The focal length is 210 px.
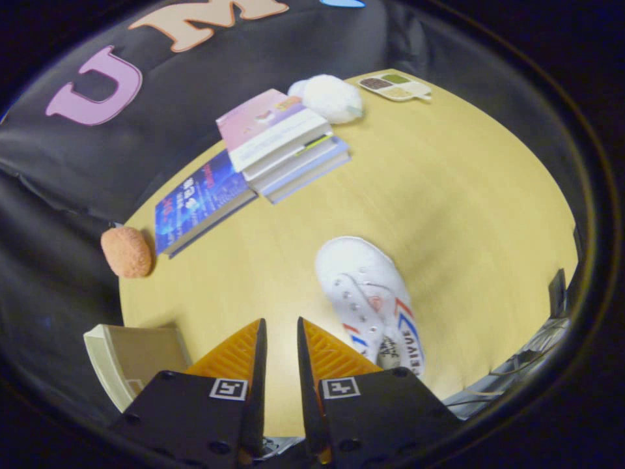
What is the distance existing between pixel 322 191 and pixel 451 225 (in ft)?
0.695

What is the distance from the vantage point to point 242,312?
1.033ft

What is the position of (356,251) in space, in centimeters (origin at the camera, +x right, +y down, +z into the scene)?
(5.1, 2.2, 24.4)

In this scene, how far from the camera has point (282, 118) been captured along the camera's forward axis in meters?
0.320

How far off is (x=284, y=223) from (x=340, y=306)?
0.182 m

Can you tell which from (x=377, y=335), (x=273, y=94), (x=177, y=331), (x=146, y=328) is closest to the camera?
(x=377, y=335)

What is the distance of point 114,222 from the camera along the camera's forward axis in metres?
0.612

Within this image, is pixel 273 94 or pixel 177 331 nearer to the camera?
pixel 177 331

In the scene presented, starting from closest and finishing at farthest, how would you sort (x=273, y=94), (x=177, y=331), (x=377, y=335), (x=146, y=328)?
1. (x=377, y=335)
2. (x=146, y=328)
3. (x=177, y=331)
4. (x=273, y=94)

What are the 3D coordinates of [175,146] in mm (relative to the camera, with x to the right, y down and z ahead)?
(-442, -348, 548)

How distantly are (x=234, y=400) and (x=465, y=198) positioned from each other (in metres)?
0.372

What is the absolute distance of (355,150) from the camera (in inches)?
13.77

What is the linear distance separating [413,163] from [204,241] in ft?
1.376

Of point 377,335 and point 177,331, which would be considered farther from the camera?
point 177,331

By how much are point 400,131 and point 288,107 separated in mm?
214

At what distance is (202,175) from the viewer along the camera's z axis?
0.428 meters

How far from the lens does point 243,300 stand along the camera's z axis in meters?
0.322

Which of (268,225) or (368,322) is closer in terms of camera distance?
(368,322)

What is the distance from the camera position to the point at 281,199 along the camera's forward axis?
0.362 meters

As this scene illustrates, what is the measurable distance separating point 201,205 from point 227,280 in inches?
7.11

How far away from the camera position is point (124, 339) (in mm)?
195

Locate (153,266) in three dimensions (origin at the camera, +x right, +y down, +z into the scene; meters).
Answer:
(-0.393, 0.088, 0.422)

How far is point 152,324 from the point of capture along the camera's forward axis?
14.39 inches
